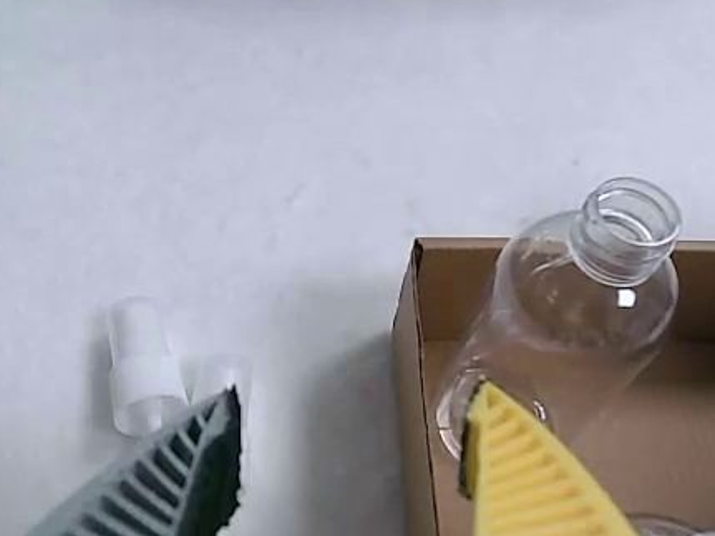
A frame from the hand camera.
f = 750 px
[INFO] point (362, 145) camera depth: 0.327 meters
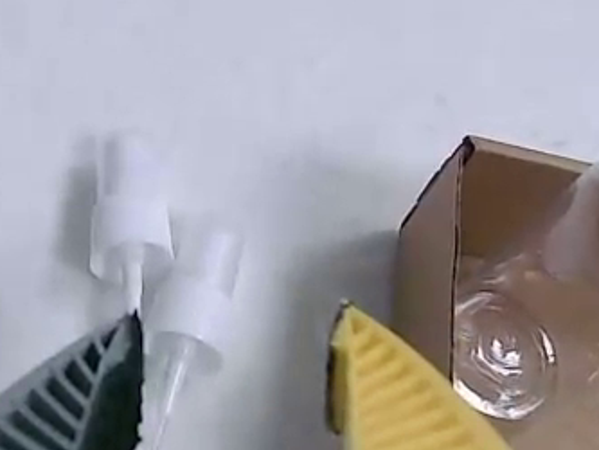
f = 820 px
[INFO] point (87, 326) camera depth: 0.222 meters
